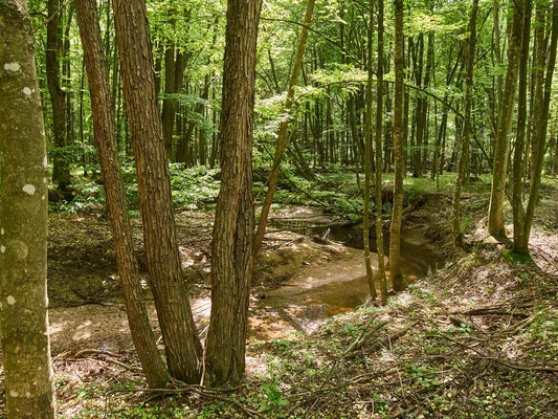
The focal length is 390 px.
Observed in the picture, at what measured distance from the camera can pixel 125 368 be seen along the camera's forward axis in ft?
13.8

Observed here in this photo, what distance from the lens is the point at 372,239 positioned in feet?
47.8

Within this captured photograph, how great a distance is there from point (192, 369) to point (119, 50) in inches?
115

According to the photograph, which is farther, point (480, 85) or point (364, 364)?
point (480, 85)

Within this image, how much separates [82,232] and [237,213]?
741 centimetres

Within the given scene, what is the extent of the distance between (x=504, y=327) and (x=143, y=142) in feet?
15.3

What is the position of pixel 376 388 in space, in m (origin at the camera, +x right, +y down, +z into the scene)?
(0.95, 1.74, 3.81)

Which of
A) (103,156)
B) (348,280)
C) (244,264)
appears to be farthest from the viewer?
(348,280)

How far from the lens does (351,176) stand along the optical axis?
66.7ft

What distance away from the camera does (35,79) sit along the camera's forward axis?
238 centimetres

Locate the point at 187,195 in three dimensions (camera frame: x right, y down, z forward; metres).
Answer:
(-2.01, -0.31, 8.70)

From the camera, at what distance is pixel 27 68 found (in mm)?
2317

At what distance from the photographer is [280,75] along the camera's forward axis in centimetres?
2569

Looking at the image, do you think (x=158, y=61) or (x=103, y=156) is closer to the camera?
(x=103, y=156)

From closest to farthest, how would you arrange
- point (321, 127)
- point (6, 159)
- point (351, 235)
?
point (6, 159), point (351, 235), point (321, 127)

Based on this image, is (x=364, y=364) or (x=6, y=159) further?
(x=364, y=364)

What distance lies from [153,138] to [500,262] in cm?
605

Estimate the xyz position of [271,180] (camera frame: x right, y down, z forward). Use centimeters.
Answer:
(-13, -51, 700)

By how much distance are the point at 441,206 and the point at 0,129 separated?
13.8 m

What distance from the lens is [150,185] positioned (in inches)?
136

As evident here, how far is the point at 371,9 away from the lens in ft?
19.9

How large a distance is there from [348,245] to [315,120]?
1561cm

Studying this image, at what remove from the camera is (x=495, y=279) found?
634cm
